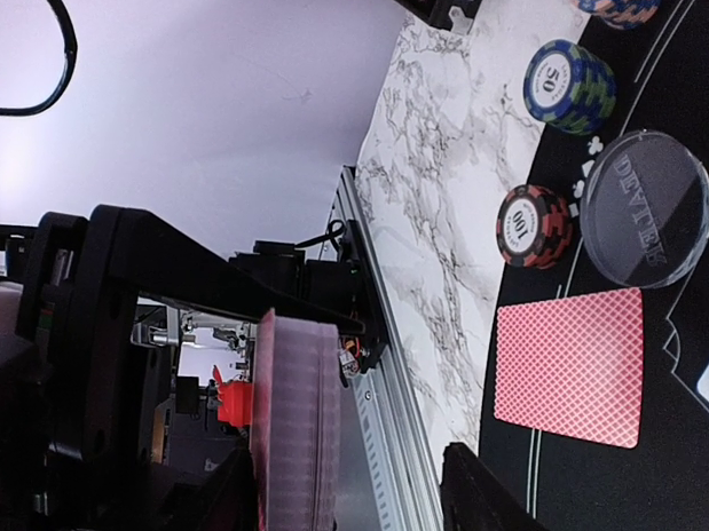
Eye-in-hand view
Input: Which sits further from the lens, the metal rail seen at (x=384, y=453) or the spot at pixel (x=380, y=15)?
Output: spot at pixel (x=380, y=15)
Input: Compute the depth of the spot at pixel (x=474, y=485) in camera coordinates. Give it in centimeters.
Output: 7.1
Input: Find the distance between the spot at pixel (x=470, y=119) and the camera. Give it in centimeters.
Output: 26.0
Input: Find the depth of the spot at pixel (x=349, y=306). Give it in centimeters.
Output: 44.0
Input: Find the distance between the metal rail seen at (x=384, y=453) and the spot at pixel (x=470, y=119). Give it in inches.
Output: 11.9
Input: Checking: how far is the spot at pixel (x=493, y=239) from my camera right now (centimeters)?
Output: 23.0
